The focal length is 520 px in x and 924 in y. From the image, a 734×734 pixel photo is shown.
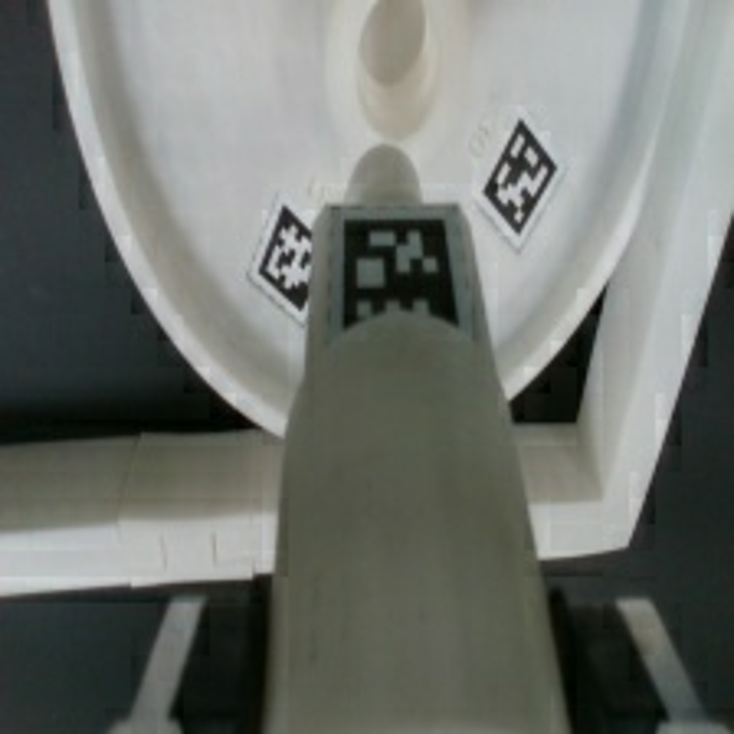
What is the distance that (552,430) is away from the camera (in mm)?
245

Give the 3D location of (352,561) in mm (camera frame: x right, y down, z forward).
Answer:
(-3, 15, 69)

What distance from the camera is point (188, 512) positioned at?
0.684 feet

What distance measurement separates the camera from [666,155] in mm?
185

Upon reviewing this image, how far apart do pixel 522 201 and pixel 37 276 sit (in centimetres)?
18.3

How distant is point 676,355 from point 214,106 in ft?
0.59

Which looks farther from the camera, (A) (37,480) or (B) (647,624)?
(A) (37,480)

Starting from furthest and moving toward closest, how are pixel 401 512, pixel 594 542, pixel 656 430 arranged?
pixel 594 542 > pixel 656 430 > pixel 401 512

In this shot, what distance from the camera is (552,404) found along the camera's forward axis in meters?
0.24

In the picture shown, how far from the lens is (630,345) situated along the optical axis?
0.21 m

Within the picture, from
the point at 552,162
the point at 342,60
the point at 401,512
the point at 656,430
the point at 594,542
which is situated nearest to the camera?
the point at 401,512

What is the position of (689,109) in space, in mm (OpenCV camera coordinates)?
(107, -47, 174)

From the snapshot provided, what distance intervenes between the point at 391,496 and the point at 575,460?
191 millimetres

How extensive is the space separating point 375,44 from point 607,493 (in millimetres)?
152

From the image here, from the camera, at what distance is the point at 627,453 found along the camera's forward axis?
0.736ft

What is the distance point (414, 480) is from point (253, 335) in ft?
0.46

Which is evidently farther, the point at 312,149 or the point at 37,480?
the point at 37,480

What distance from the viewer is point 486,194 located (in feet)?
0.65

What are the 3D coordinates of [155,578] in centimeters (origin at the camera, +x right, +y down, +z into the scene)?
(-8.9, 5.0, 21.3)

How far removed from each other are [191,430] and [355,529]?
0.560 ft

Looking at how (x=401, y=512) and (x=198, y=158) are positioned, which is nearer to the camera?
(x=401, y=512)

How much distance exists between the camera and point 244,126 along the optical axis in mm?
177

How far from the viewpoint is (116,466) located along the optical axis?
21.4cm
